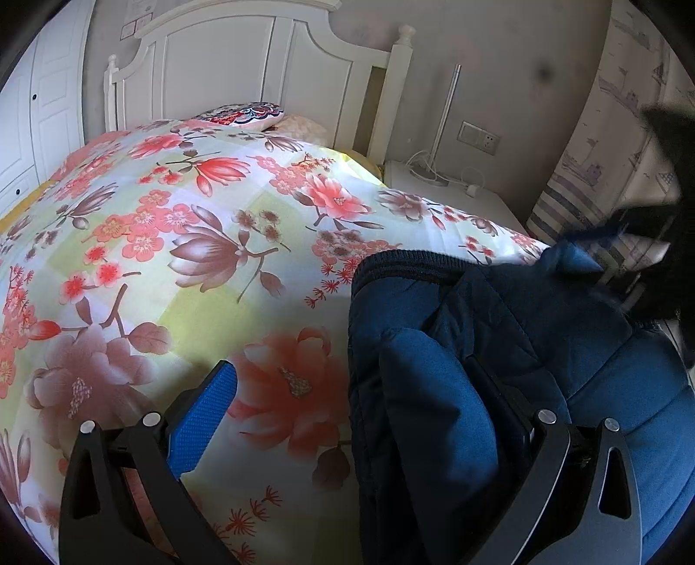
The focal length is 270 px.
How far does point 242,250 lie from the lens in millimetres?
174

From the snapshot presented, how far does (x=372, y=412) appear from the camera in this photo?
0.095m

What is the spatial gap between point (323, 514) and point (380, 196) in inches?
13.57

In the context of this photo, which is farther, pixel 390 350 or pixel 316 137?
pixel 316 137

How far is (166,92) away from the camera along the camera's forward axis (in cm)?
74.3

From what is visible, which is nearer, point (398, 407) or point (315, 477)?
point (398, 407)

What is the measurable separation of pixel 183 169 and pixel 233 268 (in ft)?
0.399

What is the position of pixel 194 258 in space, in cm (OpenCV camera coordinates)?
(-9.6, -1.8, 14.7)

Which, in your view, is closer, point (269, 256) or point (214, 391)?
point (214, 391)

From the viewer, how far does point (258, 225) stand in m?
0.196

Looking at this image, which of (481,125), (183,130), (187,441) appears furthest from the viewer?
(481,125)

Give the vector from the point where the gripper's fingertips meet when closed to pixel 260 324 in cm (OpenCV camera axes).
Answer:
(-5.2, -1.3, 2.1)

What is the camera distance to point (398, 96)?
30.09 inches

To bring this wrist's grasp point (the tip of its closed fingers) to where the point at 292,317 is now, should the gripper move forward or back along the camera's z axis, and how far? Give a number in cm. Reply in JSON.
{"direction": "forward", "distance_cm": 3.7}

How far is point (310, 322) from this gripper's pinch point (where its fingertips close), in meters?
0.049

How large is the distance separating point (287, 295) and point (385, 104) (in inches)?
36.18

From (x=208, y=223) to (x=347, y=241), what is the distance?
127 millimetres

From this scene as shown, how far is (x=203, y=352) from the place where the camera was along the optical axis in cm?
12.1

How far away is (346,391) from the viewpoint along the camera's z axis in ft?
0.476

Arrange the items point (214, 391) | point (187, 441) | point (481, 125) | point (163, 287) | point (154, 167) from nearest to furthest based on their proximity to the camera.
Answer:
1. point (187, 441)
2. point (214, 391)
3. point (163, 287)
4. point (154, 167)
5. point (481, 125)

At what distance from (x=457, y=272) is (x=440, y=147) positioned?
37.79 inches

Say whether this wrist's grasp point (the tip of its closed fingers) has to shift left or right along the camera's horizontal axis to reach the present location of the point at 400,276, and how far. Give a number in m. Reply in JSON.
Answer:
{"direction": "right", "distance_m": 0.028}

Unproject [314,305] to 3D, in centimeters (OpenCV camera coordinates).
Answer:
(-2.4, 1.2, 18.2)

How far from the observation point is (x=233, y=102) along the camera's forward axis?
808 mm

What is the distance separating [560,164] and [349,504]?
3.543 ft

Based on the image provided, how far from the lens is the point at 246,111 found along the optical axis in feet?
2.043

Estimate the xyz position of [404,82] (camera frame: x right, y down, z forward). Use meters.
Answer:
(0.194, -0.717, 0.724)
